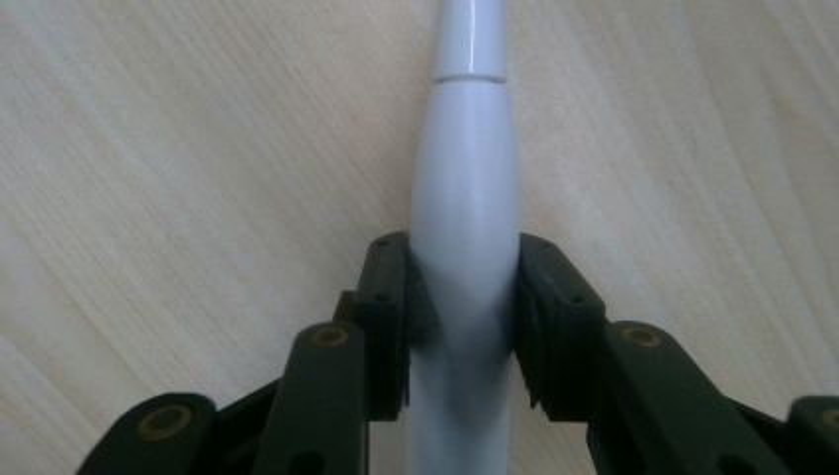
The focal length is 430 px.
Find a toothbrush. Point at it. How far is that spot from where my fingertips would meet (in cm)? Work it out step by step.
Where the fingertips would meet: pixel (452, 262), depth ≈ 11.2 cm
Toothbrush: pixel (464, 200), depth ≈ 8.2 cm
Ahead = object depth − fingertip depth = 8.2 − 11.2 = -3.0 cm
Right of the fingertips ≈ 0.0 cm
Down from the fingertips ≈ -1.3 cm
Total distance = √(ahead² + right² + down²) = √((-3.0)² + 0.0² + (-1.3)²) = 3.3 cm
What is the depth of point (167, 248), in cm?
11.5
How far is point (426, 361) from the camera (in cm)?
8.9
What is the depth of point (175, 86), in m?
0.108
